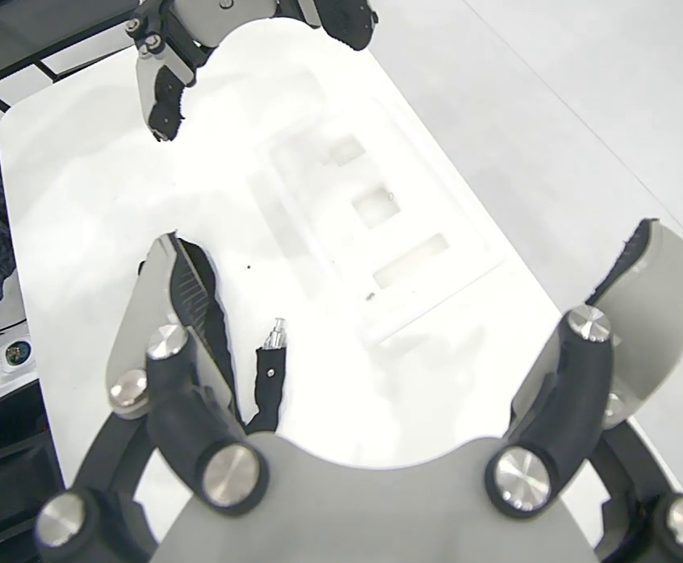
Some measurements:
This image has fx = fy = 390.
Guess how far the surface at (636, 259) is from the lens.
2.9 inches
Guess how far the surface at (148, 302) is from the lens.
4.0 inches
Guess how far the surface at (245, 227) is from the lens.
20.9 inches
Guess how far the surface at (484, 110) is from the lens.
47.3 inches
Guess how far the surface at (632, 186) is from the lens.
41.6 inches
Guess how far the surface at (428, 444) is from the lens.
17.6 inches
